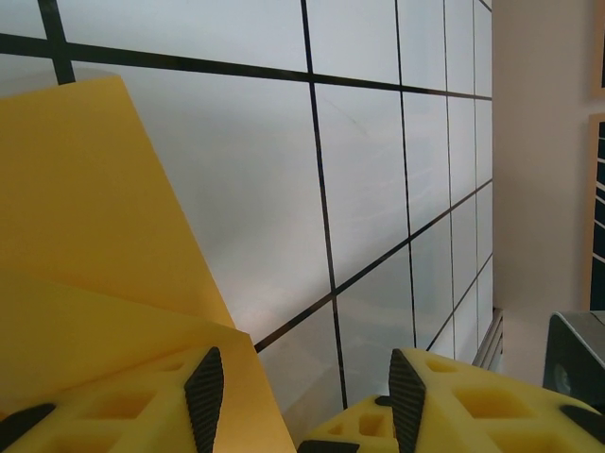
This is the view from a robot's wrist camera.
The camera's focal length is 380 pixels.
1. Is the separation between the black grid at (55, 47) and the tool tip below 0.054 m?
No.
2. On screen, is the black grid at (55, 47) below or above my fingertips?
Above.
